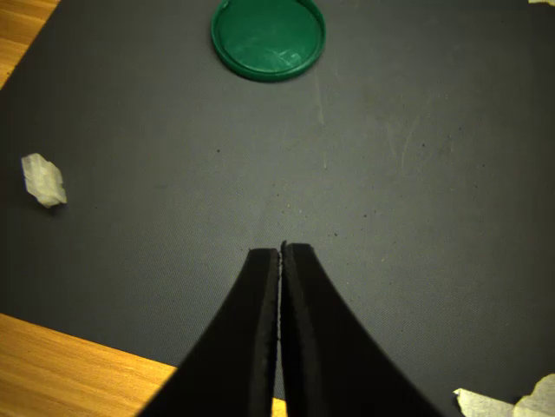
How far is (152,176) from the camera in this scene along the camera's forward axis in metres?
0.338

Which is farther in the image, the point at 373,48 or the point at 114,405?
the point at 373,48

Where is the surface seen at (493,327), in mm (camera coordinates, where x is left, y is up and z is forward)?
(-131, -72, 323)

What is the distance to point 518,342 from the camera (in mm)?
321

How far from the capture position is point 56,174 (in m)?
0.328

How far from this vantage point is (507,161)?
0.370 m

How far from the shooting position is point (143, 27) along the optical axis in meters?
0.386

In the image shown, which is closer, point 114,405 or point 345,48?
point 114,405

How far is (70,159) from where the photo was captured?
0.337 m

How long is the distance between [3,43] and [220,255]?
219 millimetres

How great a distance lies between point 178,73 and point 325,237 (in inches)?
6.14

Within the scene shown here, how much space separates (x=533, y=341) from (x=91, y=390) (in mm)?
259

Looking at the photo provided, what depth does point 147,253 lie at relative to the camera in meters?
0.319

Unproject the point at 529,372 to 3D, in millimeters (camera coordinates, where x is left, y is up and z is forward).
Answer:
(-148, -96, 314)

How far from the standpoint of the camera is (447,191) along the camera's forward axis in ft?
1.169

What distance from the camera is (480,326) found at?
322mm

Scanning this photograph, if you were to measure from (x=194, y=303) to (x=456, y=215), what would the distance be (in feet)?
0.587

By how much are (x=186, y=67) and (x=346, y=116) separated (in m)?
0.118

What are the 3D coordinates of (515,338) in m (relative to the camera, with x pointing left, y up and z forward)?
(-0.143, -0.078, 0.321)

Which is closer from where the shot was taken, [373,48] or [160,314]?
[160,314]

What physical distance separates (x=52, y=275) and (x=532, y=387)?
0.943ft
